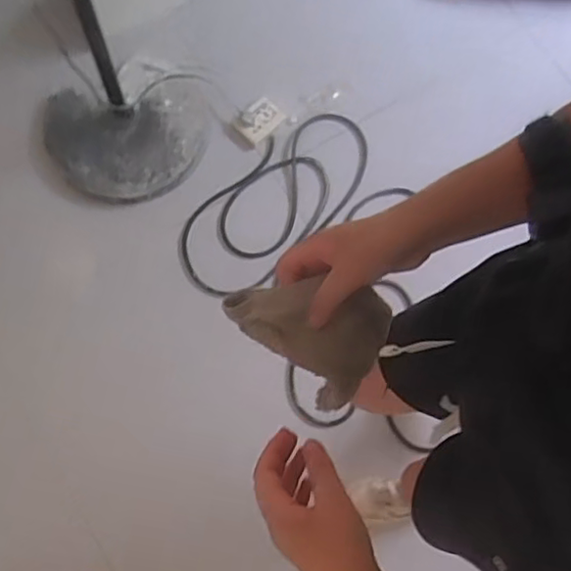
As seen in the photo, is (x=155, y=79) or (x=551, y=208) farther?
(x=155, y=79)

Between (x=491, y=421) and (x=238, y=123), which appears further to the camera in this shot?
(x=238, y=123)

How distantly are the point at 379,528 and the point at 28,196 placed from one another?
1075 mm

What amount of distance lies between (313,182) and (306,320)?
3.700 ft

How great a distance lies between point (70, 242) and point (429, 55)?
40.11 inches

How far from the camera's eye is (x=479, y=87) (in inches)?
68.76

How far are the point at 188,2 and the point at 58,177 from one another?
0.535 m

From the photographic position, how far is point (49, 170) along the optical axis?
1524 mm

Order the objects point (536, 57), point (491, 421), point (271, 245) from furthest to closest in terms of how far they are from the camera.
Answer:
1. point (536, 57)
2. point (271, 245)
3. point (491, 421)

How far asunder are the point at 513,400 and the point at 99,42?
1.182 metres

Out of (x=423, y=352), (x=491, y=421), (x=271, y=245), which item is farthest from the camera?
(x=271, y=245)

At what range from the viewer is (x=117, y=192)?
1549 mm

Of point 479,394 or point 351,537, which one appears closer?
point 351,537

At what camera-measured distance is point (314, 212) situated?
1.572 metres

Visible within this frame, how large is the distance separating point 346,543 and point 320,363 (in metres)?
0.134

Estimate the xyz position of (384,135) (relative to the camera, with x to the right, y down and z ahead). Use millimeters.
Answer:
(267, -395, 1728)

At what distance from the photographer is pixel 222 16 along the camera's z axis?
1641mm

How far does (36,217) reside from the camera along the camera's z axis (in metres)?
1.518

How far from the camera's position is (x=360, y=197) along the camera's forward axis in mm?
1530

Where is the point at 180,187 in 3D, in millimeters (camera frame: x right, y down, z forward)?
(-245, -228, 1550)

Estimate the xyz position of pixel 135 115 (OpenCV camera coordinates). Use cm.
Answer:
(-35.3, -40.0, 157.2)

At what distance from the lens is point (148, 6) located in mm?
1629

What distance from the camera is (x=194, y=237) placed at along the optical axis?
4.978 feet
